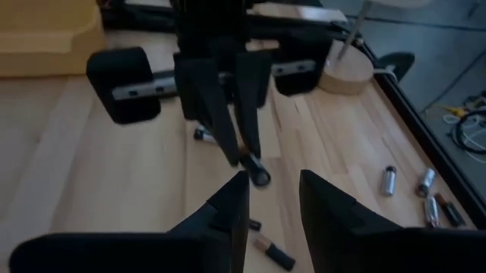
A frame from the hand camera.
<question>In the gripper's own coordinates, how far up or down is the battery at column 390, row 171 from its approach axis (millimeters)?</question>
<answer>down 117 mm</answer>
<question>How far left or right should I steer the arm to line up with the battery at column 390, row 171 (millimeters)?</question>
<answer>right 202 mm</answer>
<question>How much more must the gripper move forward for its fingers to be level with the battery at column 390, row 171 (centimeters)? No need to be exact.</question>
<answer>22 cm</answer>
